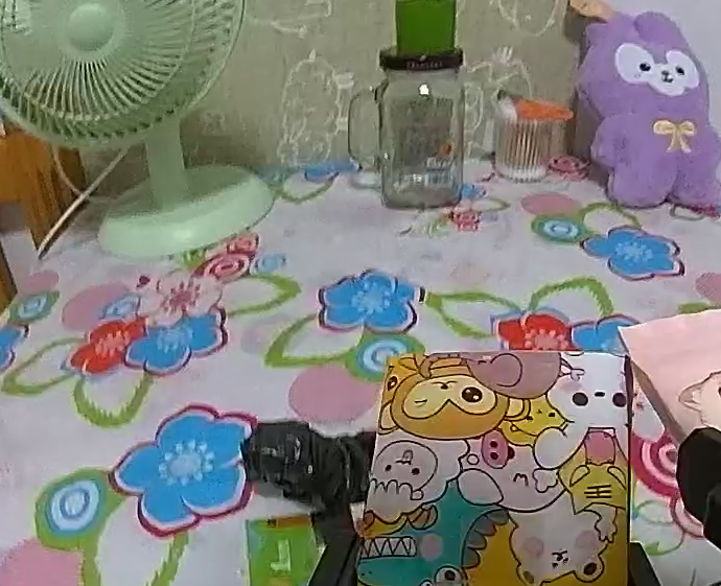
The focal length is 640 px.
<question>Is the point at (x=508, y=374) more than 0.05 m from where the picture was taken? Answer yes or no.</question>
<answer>Yes</answer>
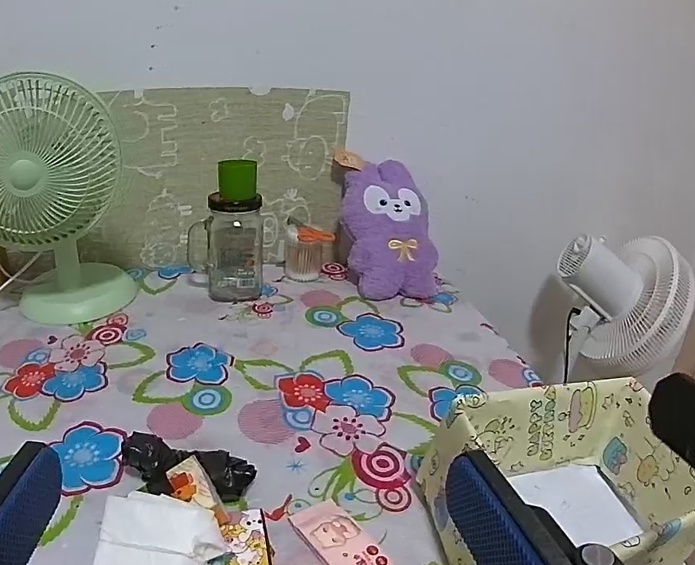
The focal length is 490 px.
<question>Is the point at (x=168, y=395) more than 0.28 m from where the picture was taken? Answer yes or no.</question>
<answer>Yes</answer>
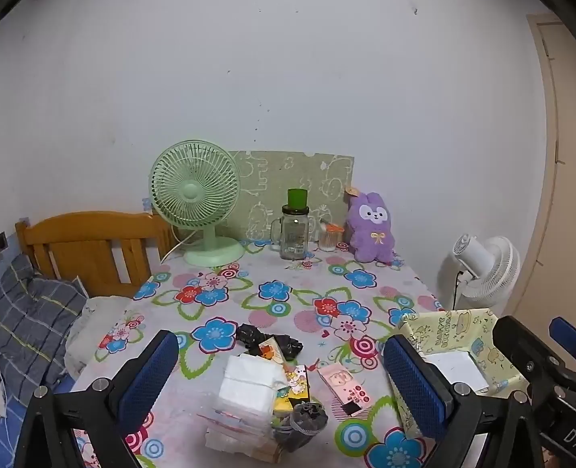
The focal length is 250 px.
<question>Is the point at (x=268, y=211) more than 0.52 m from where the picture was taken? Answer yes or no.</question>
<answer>Yes</answer>
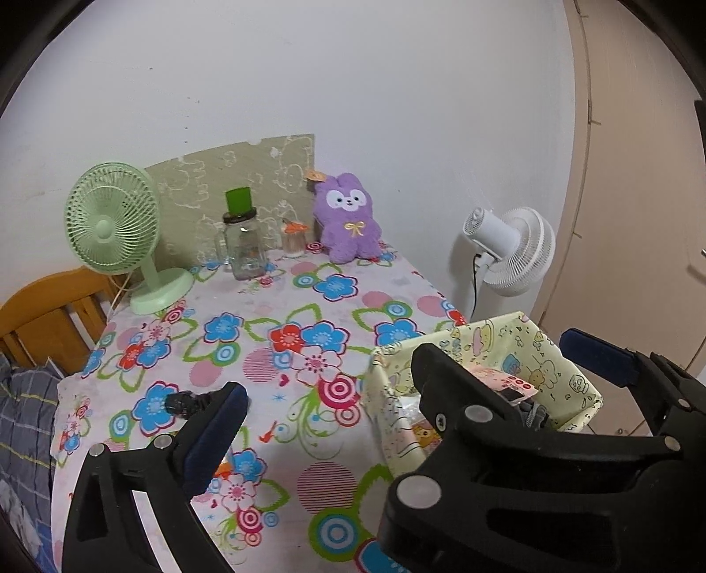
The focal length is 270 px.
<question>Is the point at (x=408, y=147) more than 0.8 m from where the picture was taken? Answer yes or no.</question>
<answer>No</answer>
